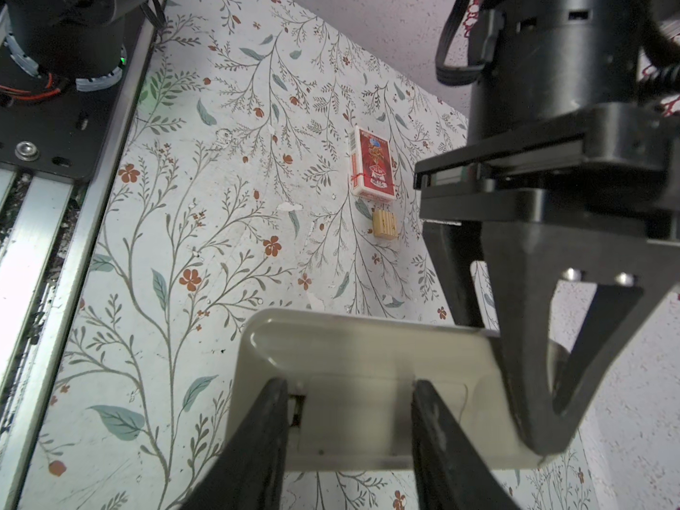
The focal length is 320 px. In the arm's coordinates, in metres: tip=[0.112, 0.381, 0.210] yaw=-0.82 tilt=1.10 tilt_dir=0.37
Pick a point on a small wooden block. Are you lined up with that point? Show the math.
Small wooden block: pixel (384, 219)
Going straight down, the gripper lands at: (346, 398)
Gap right in the image ≈ 0.184 m
Gap up in the image ≈ 0.190 m
Image right, in the arm's axes = (cos(yaw), sin(yaw)) = (cos(-0.82), sin(-0.82)) = (0.682, -0.731)
Image up, in the arm's axes = (-sin(yaw), cos(yaw)) = (0.731, 0.682)
Move = gap right × image right + gap up × image up = 0.184 × (0.682, -0.731) + 0.190 × (0.731, 0.682) = (0.264, -0.005) m
New position = tip + move = (0.112, 0.381) + (0.264, -0.005) = (0.376, 0.376) m
Distance to move = √(0.264² + (-0.005)²) = 0.264 m
Lined up (within 0.02 m)? 0.264 ≥ 0.02, so no
